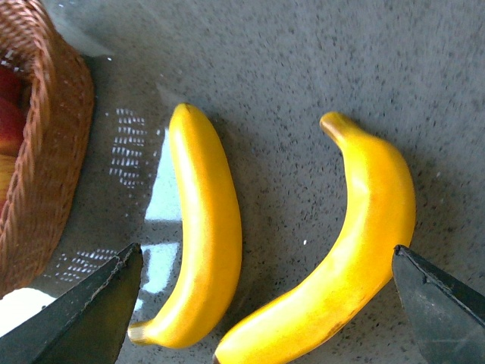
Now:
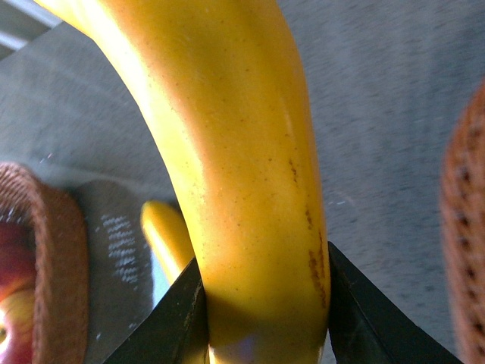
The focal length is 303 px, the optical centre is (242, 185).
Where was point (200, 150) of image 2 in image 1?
moved
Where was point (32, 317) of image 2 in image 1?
[6, 190]
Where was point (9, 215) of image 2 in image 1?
[5, 58]
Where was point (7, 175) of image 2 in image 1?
[12, 4]
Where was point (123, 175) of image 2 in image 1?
[157, 60]
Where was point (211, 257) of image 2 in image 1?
moved
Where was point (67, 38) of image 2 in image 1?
out of view
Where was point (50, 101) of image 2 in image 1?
out of view
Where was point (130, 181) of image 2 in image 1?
[164, 71]
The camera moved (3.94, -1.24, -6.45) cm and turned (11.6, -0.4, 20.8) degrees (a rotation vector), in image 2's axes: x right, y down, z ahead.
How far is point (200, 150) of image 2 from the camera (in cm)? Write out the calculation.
Match in image 1: it moved, so can't triangulate
Depth by eye ≈ 6.8 cm
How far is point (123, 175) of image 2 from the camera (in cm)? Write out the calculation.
Match in image 1: (157, 60)
Lens distortion: small
With the camera's turn undone = (157, 60) rotated by (-11.6, 0.4, -20.8) degrees = (137, 161)
Shift in x = 137 - 123 = 14 px
Pixels from centre = 137 - 242 = -105 px
Depth = (focal length · move right - pixels from centre · move ahead) / shift = (303 · 3.94 - (-105) · (-6.45)) / 14 = (1193.82 - 677.25) / 14 = 516.57 / 14 = 36.9 cm
